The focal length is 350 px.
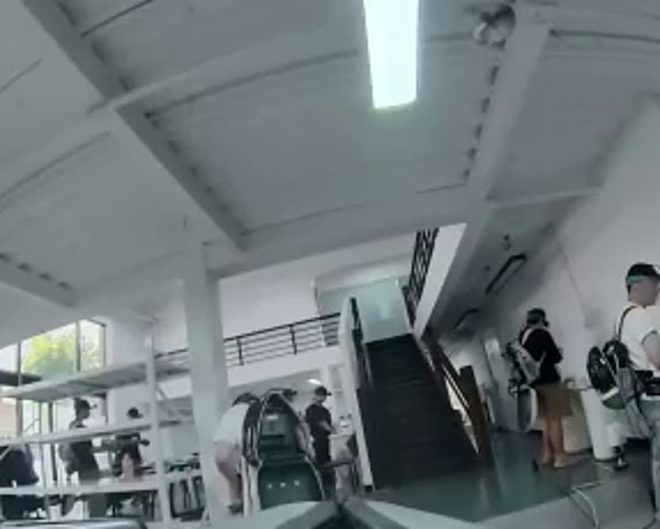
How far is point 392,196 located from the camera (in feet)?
9.99

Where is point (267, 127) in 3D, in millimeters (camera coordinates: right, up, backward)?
(-386, 864, -2163)

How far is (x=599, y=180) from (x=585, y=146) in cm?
45.0

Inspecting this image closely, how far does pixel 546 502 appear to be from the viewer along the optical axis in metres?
1.92

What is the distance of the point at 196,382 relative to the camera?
2.69m

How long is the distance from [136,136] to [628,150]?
3.60 m

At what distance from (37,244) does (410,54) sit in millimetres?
3143

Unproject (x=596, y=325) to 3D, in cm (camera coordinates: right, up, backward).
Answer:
(282.3, -54.8, -309.6)

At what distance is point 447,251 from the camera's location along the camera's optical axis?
4.03 m

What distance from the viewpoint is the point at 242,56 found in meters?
1.48

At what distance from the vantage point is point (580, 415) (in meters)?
2.96

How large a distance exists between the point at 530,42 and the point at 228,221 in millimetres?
2401

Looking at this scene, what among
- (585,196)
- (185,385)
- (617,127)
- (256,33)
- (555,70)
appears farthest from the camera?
(185,385)

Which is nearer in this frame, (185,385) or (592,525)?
(592,525)

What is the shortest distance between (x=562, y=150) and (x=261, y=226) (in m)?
2.74

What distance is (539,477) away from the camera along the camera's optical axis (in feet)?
8.46

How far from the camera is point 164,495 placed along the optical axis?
187.7 cm

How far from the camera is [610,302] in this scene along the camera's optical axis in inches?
112.13

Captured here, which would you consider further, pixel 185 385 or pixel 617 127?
pixel 185 385

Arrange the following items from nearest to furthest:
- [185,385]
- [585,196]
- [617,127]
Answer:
[617,127] → [585,196] → [185,385]

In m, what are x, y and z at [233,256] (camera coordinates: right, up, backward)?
(-0.857, 0.083, -3.072)

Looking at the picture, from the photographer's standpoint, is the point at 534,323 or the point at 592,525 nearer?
the point at 592,525

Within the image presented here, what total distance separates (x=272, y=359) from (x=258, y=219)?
4895 mm
